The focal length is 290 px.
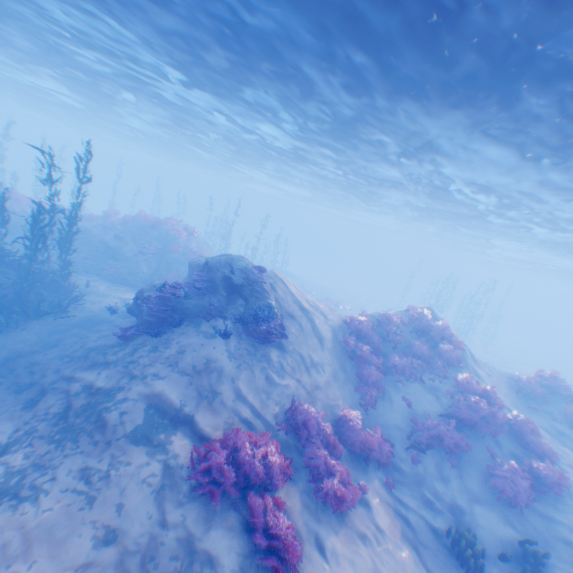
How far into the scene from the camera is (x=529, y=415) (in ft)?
46.7

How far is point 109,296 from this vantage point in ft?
52.6

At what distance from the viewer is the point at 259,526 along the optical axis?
19.4 ft

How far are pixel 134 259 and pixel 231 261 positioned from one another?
11.2m

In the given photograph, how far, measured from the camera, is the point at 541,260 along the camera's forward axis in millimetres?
39231

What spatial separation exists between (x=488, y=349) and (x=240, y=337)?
3668 centimetres

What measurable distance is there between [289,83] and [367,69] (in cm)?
407

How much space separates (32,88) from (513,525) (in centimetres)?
4930

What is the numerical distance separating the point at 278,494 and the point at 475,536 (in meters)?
6.75

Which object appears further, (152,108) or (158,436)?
(152,108)

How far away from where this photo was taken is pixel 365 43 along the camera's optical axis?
9.17 metres

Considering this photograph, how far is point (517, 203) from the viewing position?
64.7 feet

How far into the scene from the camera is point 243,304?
38.2ft

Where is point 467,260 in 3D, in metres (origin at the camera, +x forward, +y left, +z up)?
(72.65, -45.08, 6.50)

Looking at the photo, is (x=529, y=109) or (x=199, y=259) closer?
(x=529, y=109)

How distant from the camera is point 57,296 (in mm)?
13424

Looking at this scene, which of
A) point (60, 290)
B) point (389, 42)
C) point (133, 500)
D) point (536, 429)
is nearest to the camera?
point (133, 500)

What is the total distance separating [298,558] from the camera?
579 cm

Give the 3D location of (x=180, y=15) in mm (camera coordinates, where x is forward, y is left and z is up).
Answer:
(10685, 3915, 9964)

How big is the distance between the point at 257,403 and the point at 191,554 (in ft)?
12.8

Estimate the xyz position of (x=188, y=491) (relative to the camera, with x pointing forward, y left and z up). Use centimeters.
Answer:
(635, 212, -443)

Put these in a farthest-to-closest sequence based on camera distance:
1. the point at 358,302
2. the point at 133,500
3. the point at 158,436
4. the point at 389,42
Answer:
the point at 358,302
the point at 389,42
the point at 158,436
the point at 133,500
